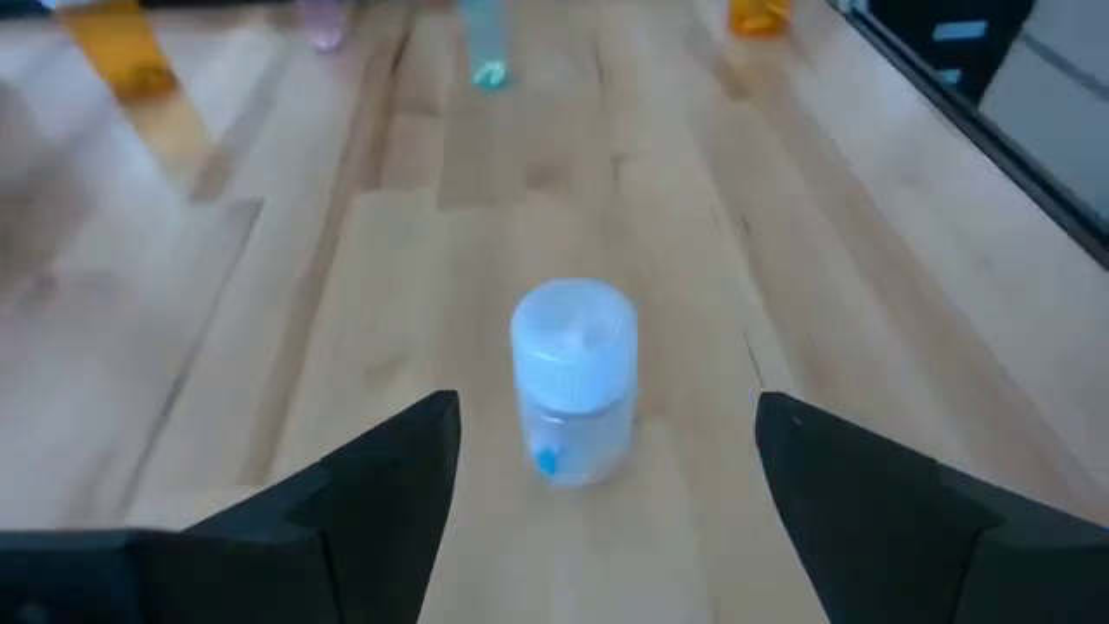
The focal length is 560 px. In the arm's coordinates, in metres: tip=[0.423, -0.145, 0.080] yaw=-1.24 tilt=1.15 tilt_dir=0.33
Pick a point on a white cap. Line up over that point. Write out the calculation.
White cap: pixel (576, 328)
Going straight down, the gripper lands at: (594, 565)
Gap right in the image ≈ -0.006 m
Gap up in the image ≈ 0.032 m
Image right, in the arm's axes = (cos(yaw), sin(yaw)) = (cos(-1.24), sin(-1.24)) = (0.325, -0.946)
Image up, in the arm's axes = (-sin(yaw), cos(yaw)) = (0.946, 0.325)
Move = gap right × image right + gap up × image up = -0.006 × (0.325, -0.946) + 0.032 × (0.946, 0.325) = (0.028, 0.016) m
Goal = tip + move = (0.423, -0.145) + (0.028, 0.016) = (0.451, -0.129) m
Length of the move = √(0.028² + 0.016²) = 0.032 m
Lined up to begin with (within 0.02 m)? 0.032 ≥ 0.02, so no
